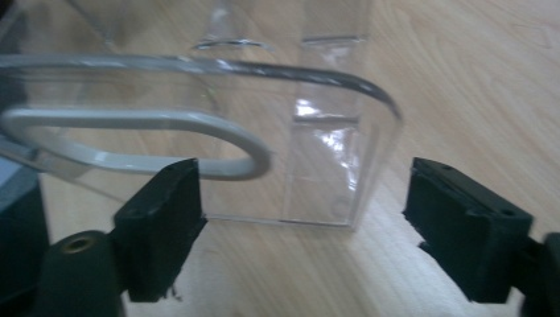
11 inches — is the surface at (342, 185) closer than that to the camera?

yes

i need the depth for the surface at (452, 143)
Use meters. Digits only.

0.189

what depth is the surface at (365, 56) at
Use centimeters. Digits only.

23.1

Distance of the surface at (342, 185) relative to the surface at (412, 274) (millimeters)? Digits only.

65

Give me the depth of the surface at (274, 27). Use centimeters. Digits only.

26.3

